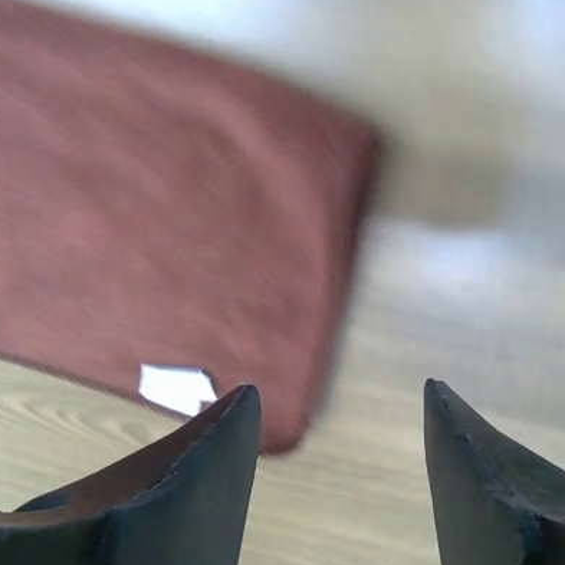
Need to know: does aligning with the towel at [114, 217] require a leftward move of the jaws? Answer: yes
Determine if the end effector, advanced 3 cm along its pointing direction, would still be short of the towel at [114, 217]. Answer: yes
